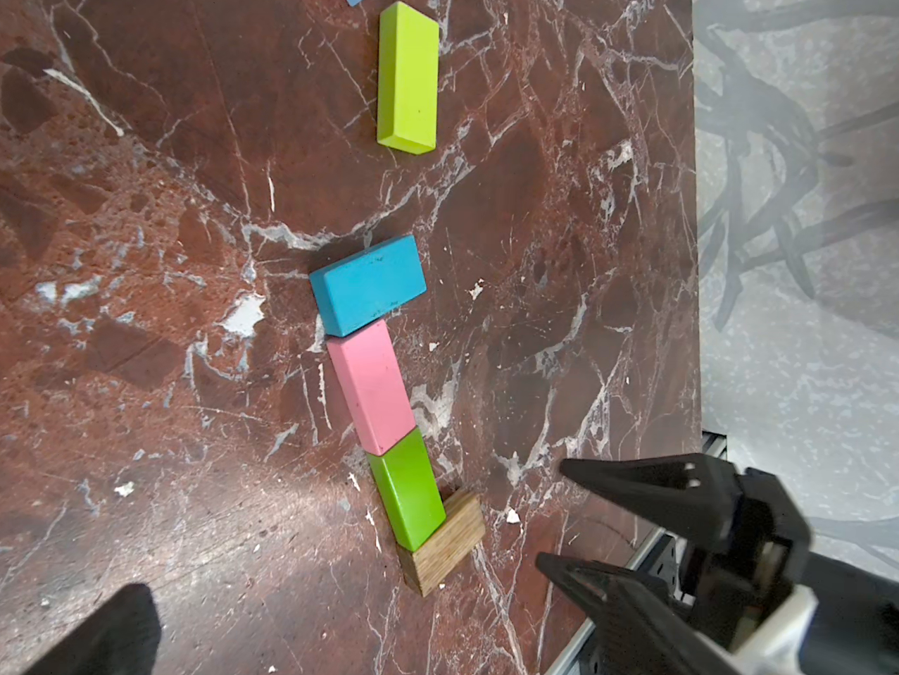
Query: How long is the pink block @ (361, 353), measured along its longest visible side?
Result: It's about 6.0 cm long.
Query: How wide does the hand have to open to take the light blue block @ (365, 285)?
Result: Just about 3.2 cm.
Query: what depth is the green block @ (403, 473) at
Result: Approximately 25.3 cm.
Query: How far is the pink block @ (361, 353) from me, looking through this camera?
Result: I'd say 23.0 cm.
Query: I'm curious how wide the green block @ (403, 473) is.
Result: Around 3.2 cm across.
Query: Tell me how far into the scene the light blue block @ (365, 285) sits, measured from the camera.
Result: Looks like 23.0 cm.
